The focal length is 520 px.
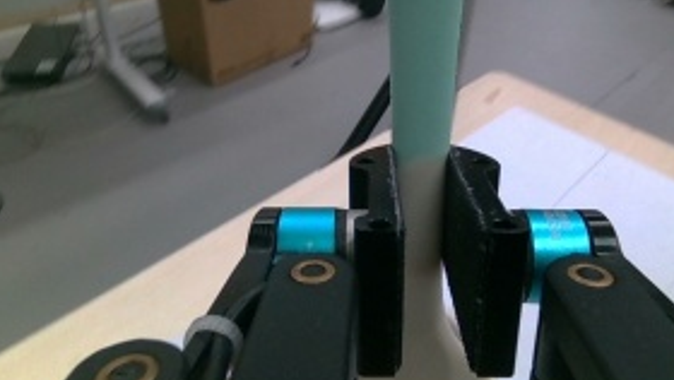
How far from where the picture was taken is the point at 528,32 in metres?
2.458

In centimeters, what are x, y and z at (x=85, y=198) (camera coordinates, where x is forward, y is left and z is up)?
(146.9, 68.4, -2.1)

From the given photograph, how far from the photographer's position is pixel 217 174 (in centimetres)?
157.0

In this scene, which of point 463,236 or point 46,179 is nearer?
point 463,236

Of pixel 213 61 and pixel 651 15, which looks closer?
pixel 213 61

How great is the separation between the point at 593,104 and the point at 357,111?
925mm

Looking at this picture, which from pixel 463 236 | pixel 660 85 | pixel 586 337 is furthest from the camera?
pixel 660 85

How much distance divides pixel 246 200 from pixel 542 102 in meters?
0.967

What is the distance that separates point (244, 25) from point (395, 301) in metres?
1.954

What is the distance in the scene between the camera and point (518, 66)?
2177mm

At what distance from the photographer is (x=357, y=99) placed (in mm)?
1929

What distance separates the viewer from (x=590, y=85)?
6.806 feet

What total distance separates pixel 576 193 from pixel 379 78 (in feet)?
5.190

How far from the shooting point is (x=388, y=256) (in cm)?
7.8

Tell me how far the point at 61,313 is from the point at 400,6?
1298 millimetres

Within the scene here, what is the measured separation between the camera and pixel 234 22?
6.099 ft

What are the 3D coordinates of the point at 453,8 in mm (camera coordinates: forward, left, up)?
(79, -18, 28)

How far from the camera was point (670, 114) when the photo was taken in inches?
75.62

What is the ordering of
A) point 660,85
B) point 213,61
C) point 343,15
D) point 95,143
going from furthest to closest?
point 343,15 → point 660,85 → point 213,61 → point 95,143

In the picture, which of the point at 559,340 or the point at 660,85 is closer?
the point at 559,340

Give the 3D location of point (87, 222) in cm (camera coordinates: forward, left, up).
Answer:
(140.2, 64.5, -8.3)

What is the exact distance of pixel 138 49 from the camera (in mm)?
2159
